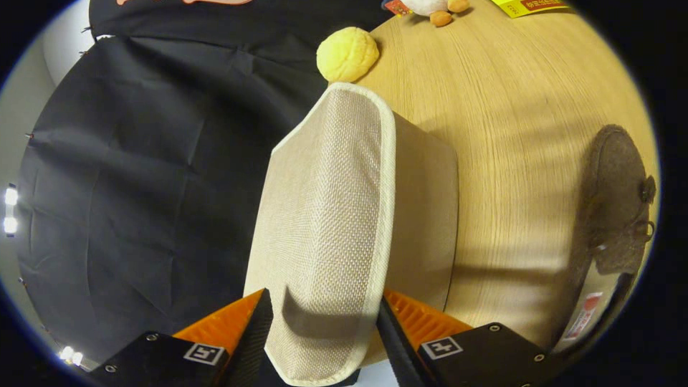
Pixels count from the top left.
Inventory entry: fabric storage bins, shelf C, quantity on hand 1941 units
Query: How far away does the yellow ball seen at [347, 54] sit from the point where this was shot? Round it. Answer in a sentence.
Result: The distance from the camera to the yellow ball seen at [347, 54] is 44 cm.
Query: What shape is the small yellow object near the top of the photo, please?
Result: Round, like a ball
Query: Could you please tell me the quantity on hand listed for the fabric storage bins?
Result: The quantity on hand is 1941 units.
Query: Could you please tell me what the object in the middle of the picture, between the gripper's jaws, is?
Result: It is a beige woven-fabric box with pale trim along its edges.
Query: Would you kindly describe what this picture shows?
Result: A gripper with black and orange jaws is positioned around a fabric-covered item on a wood-grain table, with a few other objects nearby and a black cloth backdrop on the left.
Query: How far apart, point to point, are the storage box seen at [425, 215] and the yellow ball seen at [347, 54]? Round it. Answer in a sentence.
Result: The distance of the storage box seen at [425, 215] from the yellow ball seen at [347, 54] is about 45 cm.
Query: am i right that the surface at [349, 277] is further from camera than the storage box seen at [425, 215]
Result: no
